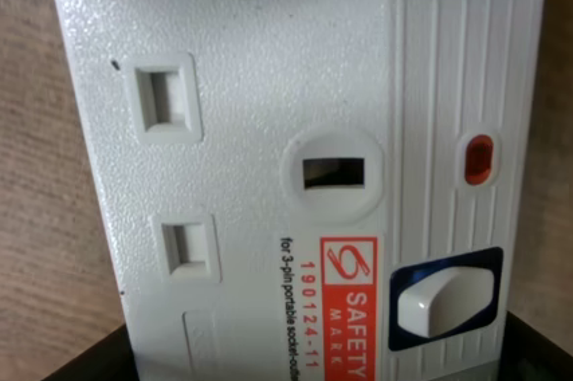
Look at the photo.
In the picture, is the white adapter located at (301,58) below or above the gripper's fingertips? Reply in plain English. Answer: The white adapter located at (301,58) appears above the gripper's fingertips in the picture.
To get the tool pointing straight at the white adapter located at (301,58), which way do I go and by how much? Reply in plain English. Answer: Adjust 0.003 metres to the left and 0.061 metres up.
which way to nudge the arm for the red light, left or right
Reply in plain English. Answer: From what I can see, right.
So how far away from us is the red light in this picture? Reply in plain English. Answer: Roughly 0.060 metres from the viewpoint.
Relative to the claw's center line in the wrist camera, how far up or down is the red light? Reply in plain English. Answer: Should be 0.049 metres up.
